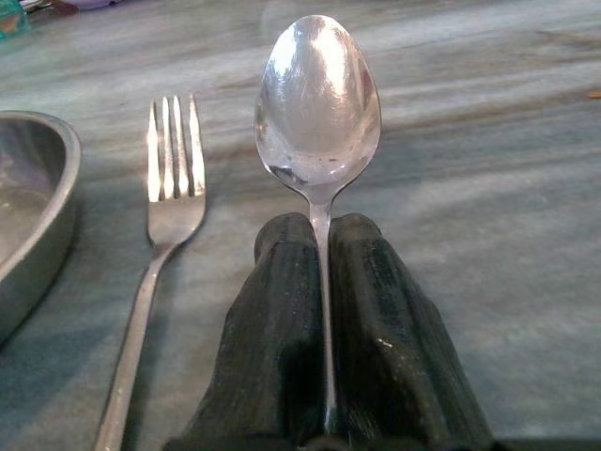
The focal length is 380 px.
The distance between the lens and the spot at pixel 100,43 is 33.8 centimetres.
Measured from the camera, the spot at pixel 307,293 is 6.8 centimetres away.
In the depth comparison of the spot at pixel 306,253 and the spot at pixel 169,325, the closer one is the spot at pixel 306,253.
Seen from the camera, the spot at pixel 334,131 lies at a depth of 12.4 centimetres.
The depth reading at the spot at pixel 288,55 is 13.0 centimetres.
